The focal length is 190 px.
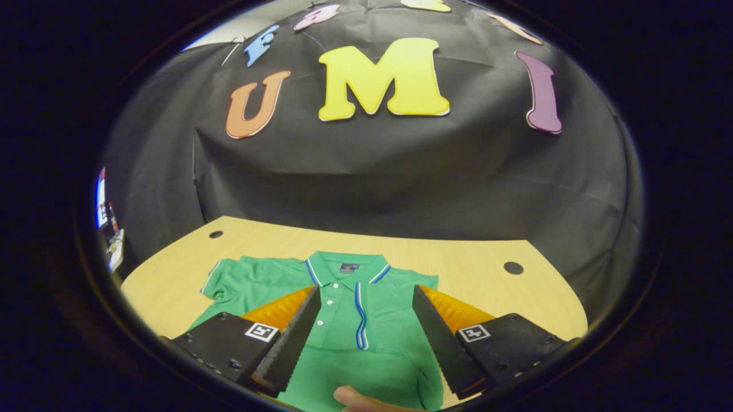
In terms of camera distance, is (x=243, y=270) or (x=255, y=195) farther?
(x=255, y=195)

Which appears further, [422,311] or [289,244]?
[289,244]

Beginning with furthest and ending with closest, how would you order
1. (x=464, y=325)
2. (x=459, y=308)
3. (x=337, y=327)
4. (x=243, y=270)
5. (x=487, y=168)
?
(x=487, y=168) → (x=243, y=270) → (x=337, y=327) → (x=459, y=308) → (x=464, y=325)

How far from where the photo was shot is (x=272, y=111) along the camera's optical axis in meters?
0.449

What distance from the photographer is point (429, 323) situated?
0.095 meters

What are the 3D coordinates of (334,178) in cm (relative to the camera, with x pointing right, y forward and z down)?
(-9.3, 48.1, -10.1)

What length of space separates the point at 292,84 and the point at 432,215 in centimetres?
63.1

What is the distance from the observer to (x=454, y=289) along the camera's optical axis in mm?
284

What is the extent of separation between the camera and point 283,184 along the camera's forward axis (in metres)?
0.532

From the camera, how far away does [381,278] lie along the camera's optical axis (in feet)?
1.051

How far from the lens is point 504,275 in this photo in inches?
11.56

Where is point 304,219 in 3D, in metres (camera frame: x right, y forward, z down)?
(-0.211, 0.577, 0.031)

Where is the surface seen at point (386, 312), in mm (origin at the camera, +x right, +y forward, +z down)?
(27, 236, 173)

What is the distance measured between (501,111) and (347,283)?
0.535m

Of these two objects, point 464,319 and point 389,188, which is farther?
point 389,188

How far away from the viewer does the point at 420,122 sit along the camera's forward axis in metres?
0.362

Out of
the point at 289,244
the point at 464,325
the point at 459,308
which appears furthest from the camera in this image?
the point at 289,244

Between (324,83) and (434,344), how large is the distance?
0.611m

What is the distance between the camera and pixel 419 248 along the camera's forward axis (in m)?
0.437

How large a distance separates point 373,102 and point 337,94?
11.0 centimetres

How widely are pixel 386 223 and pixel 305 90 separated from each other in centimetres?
51.8

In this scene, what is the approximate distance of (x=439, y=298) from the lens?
0.114 m

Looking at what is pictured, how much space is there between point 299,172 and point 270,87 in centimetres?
40.3
